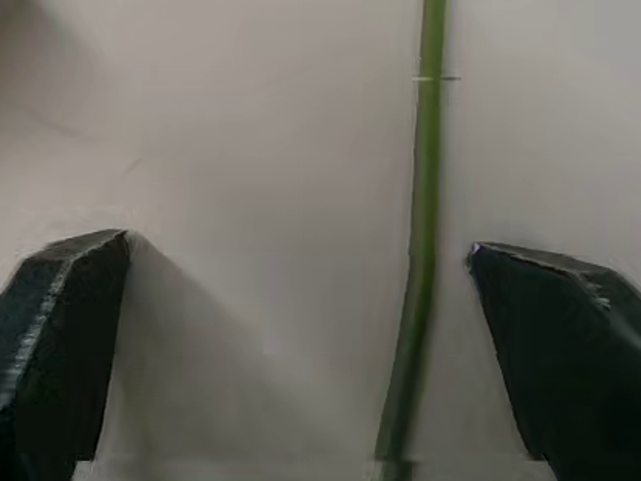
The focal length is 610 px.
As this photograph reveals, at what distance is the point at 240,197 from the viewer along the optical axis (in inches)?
4.03

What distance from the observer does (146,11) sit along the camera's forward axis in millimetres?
108

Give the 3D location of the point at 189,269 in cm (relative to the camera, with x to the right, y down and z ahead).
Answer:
(-2.2, 0.5, 10.1)

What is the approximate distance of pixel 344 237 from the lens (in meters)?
0.102

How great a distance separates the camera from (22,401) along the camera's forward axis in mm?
58

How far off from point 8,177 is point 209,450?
5.7 cm

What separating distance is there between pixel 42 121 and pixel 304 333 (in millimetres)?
58

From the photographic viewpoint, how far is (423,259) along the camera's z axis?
10.4 centimetres

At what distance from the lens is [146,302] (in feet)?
0.327

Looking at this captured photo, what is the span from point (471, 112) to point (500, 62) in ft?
0.036

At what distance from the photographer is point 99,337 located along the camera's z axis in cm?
8.3

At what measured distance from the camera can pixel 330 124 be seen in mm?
106

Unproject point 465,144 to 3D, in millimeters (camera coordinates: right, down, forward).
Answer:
(24, -16, 108)

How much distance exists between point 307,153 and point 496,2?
4.5 cm

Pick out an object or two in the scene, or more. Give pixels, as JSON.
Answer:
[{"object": "hanger", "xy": [429, 136]}]
